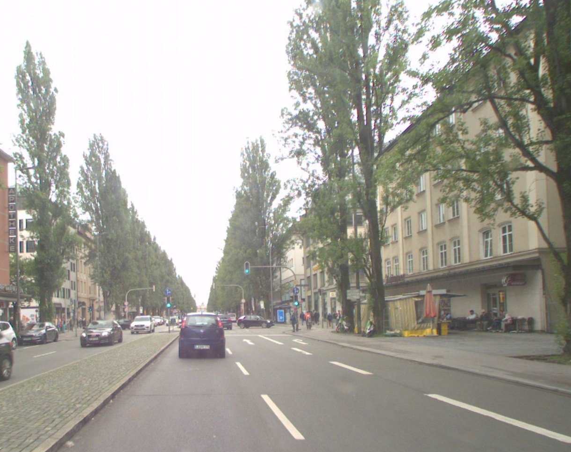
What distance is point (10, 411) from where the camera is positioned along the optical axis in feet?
18.2

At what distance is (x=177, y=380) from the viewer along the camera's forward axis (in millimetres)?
9670

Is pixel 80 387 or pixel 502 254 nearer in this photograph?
pixel 80 387

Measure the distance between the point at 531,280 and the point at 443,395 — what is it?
20.8 meters

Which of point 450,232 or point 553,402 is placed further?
point 450,232

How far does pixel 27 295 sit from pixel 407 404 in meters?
46.1

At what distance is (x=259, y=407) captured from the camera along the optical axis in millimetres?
6936

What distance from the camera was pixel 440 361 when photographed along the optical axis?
46.4 feet

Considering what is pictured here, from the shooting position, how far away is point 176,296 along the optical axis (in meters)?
38.1

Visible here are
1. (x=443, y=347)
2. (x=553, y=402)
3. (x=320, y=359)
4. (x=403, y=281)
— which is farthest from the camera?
(x=403, y=281)

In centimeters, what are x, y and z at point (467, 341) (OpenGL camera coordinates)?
(761, -508, -2142)

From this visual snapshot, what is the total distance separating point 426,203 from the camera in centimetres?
3878

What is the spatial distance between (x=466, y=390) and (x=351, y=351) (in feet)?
31.1

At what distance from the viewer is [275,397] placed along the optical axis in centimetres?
784

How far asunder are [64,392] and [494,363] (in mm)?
11523

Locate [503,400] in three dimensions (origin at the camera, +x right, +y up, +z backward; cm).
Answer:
(356, -294, -825)

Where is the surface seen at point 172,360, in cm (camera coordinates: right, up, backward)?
(-366, -423, -1381)

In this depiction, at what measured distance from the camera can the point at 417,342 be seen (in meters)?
21.4

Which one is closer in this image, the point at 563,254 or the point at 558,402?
the point at 558,402

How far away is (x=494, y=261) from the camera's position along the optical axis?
99.3 ft

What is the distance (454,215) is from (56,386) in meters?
31.7

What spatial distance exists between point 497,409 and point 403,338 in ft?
57.3

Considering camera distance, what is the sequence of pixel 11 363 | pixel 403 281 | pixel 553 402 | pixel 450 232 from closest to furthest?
1. pixel 553 402
2. pixel 11 363
3. pixel 450 232
4. pixel 403 281
